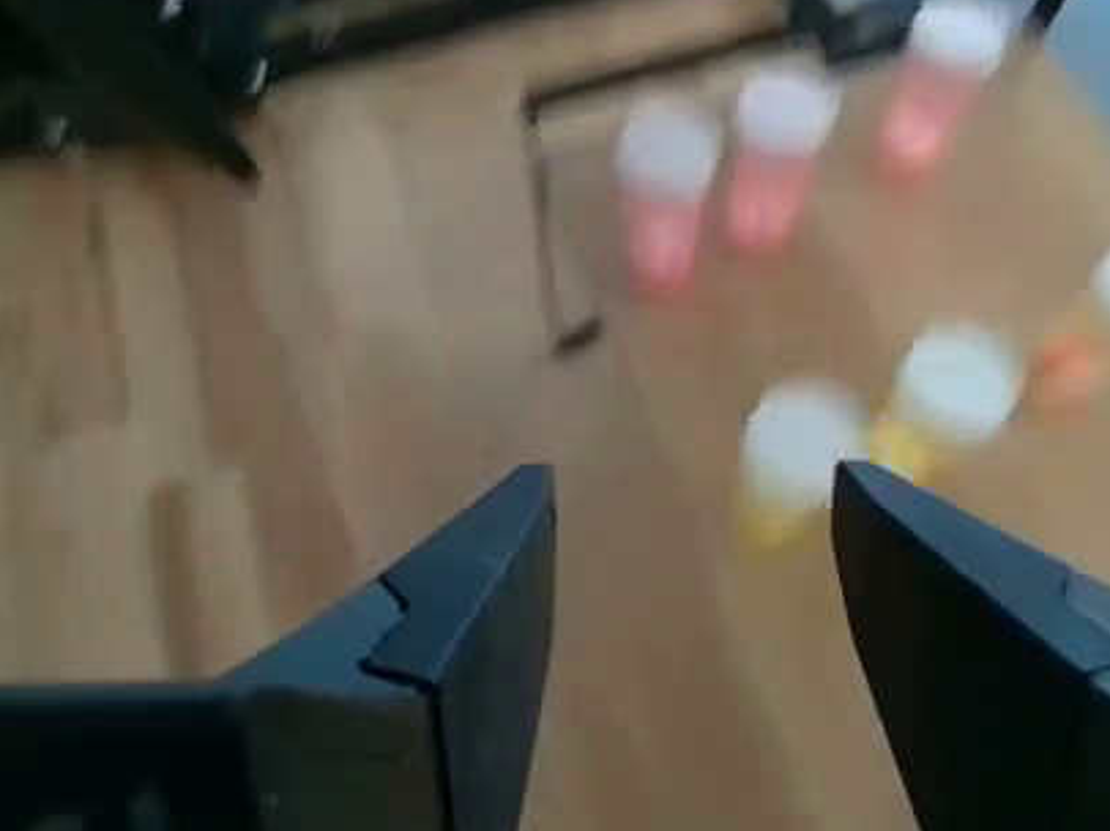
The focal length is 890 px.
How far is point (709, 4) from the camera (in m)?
0.541
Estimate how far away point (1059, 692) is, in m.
0.062
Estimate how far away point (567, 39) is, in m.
0.527
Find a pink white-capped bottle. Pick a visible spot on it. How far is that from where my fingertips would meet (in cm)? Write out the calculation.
Where the fingertips would meet: at (711, 498), depth ≈ 10.9 cm
Pink white-capped bottle: at (671, 138), depth ≈ 23.5 cm
Ahead = object depth − fingertip depth = 23.5 − 10.9 = 12.6 cm
Right of the fingertips ≈ 0.2 cm
Down from the fingertips ≈ -7.4 cm
Straight-line distance = √(ahead² + right² + down²) = √(12.6² + 0.2² + (-7.4)²) = 14.6 cm
